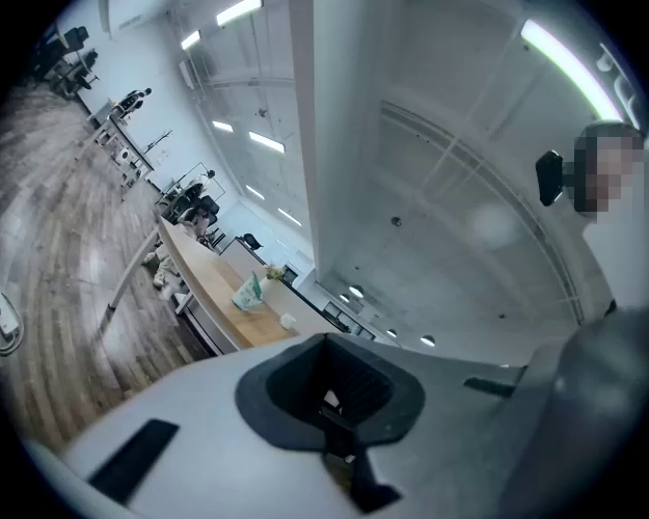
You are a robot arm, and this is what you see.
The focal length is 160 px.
**Am I right that the surface at (440, 306) is closer to the camera than the surface at (180, 249), or not? Answer yes or no.**
No.

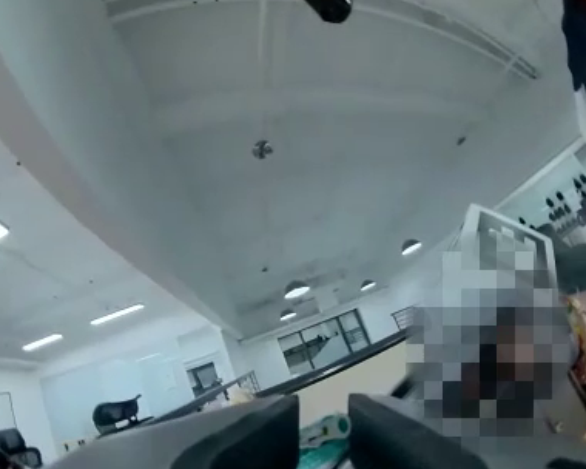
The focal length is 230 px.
**Am I right that the surface at (475, 168) is closer to the camera than the surface at (273, 121), or not? Answer yes or no.**
No.

